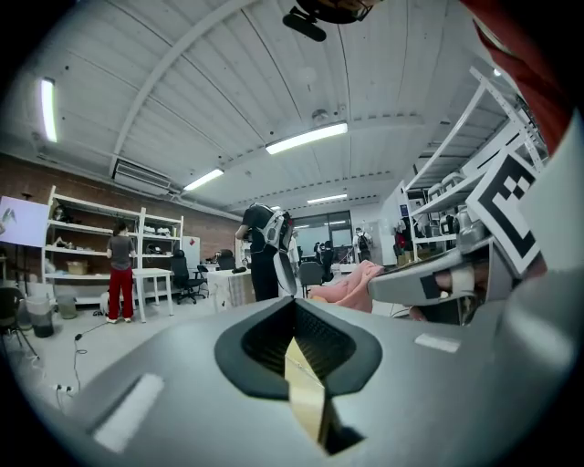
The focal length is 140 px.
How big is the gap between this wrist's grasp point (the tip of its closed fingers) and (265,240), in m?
1.25

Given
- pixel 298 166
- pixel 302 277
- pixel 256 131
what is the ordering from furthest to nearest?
pixel 298 166 → pixel 302 277 → pixel 256 131

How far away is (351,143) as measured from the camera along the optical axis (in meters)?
2.12

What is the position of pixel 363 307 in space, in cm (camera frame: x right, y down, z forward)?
(54.3, 56.9, 84.9)

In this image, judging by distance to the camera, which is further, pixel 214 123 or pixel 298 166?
pixel 298 166

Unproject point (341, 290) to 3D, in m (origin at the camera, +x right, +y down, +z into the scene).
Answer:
(0.539, 0.622, 1.289)

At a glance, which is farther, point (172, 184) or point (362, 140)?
point (172, 184)

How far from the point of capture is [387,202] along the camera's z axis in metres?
4.28

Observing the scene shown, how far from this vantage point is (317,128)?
4.868ft

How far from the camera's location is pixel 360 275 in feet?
3.87

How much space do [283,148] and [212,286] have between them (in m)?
2.15

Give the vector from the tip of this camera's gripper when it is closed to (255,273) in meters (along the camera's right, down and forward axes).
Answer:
(-0.347, 0.381, 1.213)

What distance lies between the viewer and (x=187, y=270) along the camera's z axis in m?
2.66

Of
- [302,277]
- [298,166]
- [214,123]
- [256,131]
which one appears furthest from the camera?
[298,166]

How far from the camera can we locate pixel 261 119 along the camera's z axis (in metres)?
1.59

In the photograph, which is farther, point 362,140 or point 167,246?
point 167,246

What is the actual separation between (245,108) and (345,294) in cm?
252.5

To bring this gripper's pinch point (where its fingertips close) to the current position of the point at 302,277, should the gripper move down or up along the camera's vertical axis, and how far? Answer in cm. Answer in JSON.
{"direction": "down", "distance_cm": 78.9}

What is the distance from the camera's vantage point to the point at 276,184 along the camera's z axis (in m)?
3.62

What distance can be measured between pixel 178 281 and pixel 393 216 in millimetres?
6568

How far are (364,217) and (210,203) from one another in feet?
18.02

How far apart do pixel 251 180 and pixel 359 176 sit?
2.85 m

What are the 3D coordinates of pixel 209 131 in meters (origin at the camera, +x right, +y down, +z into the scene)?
(-1.222, -1.511, 1.638)

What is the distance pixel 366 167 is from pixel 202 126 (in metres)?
3.42

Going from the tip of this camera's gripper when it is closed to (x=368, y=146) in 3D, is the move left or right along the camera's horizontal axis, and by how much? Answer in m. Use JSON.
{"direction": "right", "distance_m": 1.500}

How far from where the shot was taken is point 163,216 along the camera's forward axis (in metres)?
2.75

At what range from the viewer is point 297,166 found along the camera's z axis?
284.9cm
